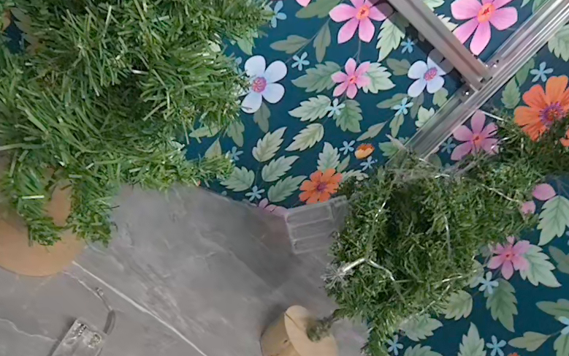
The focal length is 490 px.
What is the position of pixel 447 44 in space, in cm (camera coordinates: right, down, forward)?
(25.3, -19.1, 77.1)

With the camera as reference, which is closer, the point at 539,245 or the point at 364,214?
the point at 364,214

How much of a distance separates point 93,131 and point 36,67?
5.8 cm

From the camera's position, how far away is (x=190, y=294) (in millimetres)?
606

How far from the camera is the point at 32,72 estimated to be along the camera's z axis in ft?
1.248

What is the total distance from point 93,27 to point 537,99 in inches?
28.32

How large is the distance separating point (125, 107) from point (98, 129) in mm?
27

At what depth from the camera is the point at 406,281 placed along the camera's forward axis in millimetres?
481

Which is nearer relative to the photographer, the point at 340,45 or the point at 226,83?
the point at 226,83

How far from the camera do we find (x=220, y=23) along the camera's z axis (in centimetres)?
38.6

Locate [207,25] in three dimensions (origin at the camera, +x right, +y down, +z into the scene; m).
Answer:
(-0.054, -0.099, 0.356)

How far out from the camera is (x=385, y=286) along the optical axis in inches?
19.13

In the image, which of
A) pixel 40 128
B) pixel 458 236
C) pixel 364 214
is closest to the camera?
pixel 40 128

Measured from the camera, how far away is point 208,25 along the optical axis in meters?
0.356

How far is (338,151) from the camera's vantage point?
89.4 cm

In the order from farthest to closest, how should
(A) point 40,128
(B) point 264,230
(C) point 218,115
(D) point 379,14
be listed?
1. (B) point 264,230
2. (D) point 379,14
3. (C) point 218,115
4. (A) point 40,128

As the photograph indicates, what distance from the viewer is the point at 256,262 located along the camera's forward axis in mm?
746

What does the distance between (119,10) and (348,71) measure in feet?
1.615

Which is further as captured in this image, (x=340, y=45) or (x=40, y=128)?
(x=340, y=45)

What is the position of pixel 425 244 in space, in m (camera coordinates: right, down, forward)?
(0.139, 0.063, 0.475)

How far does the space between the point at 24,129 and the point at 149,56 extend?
0.103 metres

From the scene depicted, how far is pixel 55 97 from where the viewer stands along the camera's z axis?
0.369 meters

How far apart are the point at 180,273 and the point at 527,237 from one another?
539 mm
